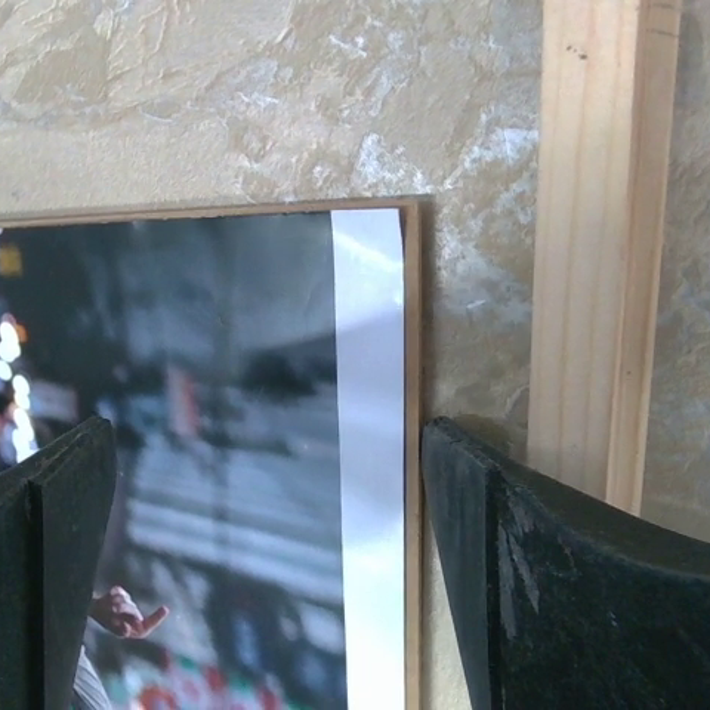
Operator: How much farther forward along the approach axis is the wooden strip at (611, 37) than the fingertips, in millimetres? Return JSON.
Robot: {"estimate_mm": 21}
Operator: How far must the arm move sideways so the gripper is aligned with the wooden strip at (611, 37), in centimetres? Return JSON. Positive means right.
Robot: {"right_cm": 5.4}
